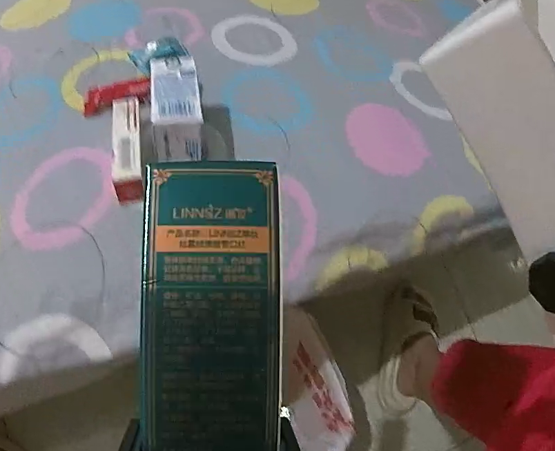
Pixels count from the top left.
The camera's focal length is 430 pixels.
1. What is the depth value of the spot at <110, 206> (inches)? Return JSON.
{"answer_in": 13.5}
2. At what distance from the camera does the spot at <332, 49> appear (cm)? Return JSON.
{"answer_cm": 51.8}
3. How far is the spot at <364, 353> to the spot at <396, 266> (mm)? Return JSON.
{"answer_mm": 435}
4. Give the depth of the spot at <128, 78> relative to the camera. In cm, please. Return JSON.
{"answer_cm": 43.2}
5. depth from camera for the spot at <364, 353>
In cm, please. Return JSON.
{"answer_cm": 79.1}
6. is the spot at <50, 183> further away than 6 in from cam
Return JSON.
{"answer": true}
